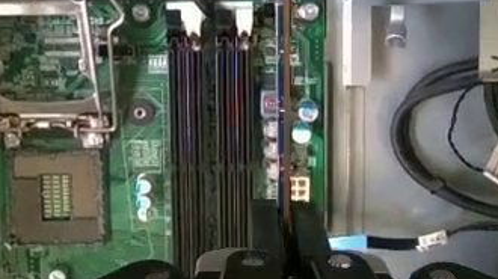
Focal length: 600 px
grip width for the square processor socket near (55, 189) (cm): 4
